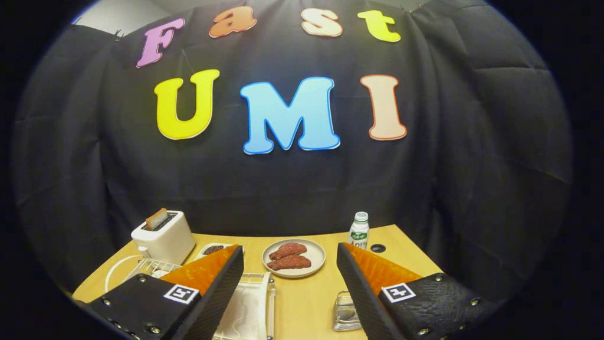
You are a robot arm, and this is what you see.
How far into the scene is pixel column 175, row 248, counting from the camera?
47.8 cm
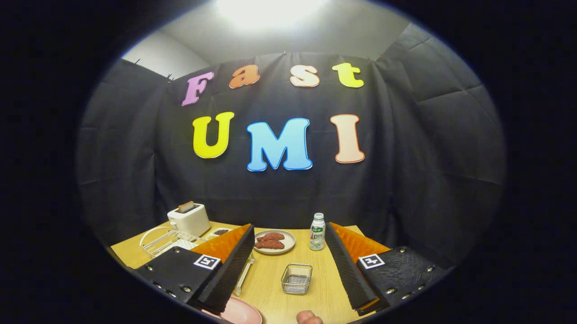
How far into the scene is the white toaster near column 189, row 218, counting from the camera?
52.0 cm
